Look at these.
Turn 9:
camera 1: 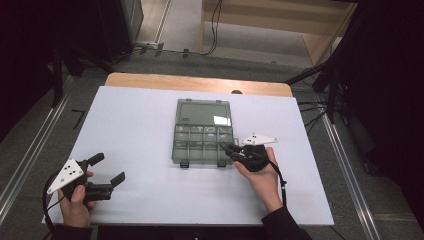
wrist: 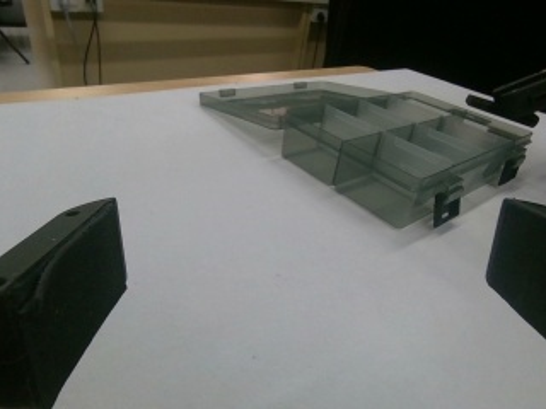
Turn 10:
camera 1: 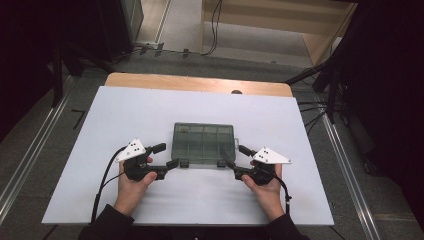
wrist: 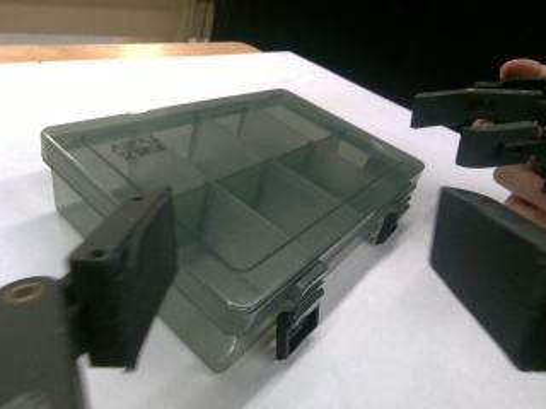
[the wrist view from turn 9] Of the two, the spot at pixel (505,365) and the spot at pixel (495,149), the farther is the spot at pixel (495,149).
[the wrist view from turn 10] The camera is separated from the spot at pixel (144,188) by 16 centimeters.
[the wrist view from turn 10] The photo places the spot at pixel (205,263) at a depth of 14 centimeters.
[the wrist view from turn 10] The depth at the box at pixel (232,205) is 17 centimeters.
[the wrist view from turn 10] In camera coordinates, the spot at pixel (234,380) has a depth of 15 centimeters.
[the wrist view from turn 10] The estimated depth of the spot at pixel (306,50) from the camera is 119 centimeters.
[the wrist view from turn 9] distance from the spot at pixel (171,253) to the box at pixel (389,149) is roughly 19 centimeters
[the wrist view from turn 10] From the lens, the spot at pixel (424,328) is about 20 centimeters away.
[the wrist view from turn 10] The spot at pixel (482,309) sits 8 centimeters from the camera.
